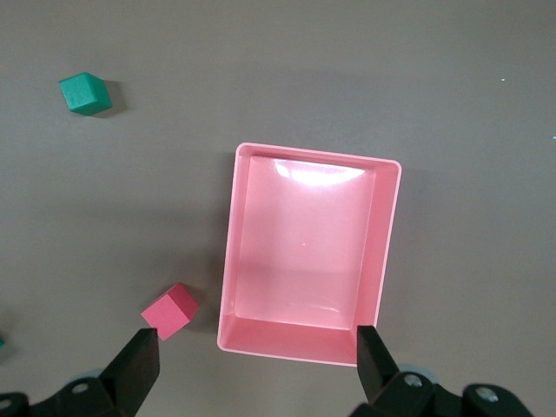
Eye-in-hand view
To get my fingers lined up with the pink plastic rectangular bin at (311, 212), which way and how far do I move sideways? A rough figure will do. Probably 7 centimeters to the right.
how far till the fingertips are even with the pink plastic rectangular bin at (311, 212)
A rough figure will do. That'd be 43 centimeters.
